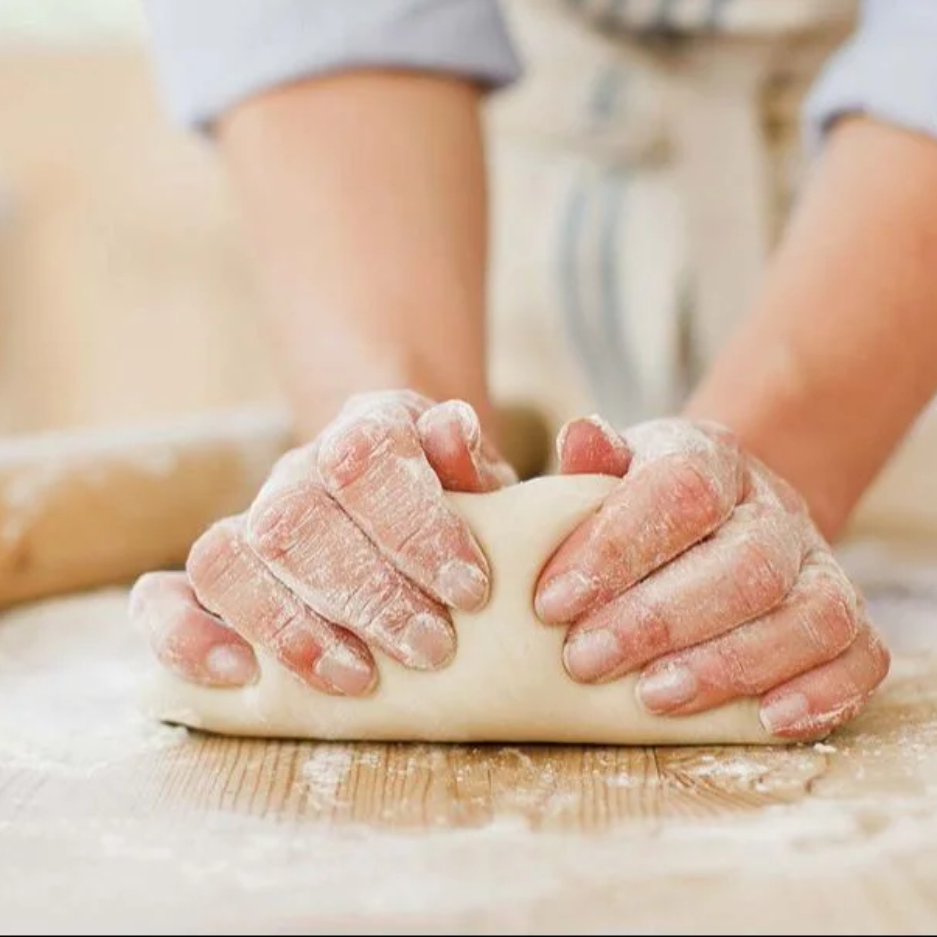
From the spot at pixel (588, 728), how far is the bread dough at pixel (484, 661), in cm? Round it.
Estimated: 4 centimeters.
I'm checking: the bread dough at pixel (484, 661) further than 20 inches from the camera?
Yes
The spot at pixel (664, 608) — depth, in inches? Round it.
Maybe 34 inches.
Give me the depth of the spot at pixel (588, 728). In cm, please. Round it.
Approximately 86 centimeters.
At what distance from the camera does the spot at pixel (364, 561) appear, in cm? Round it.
It's about 86 centimeters away.
